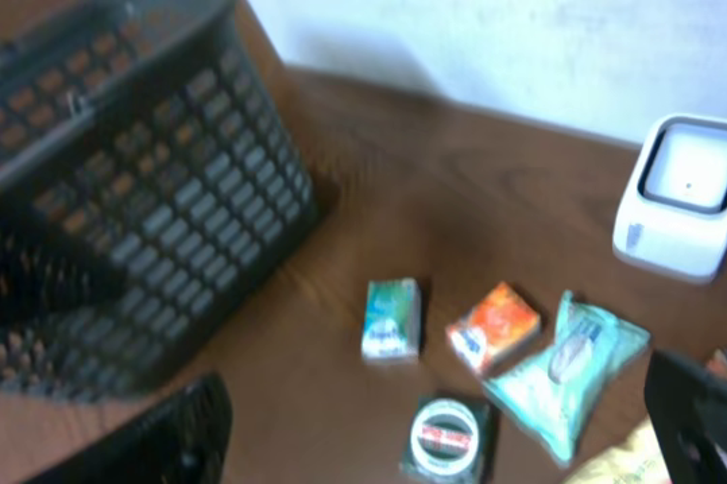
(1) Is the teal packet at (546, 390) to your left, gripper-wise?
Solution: No.
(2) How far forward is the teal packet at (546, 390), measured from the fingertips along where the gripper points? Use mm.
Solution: 188 mm.
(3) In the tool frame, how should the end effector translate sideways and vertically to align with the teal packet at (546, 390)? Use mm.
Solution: 94 mm to the right, 176 mm down.
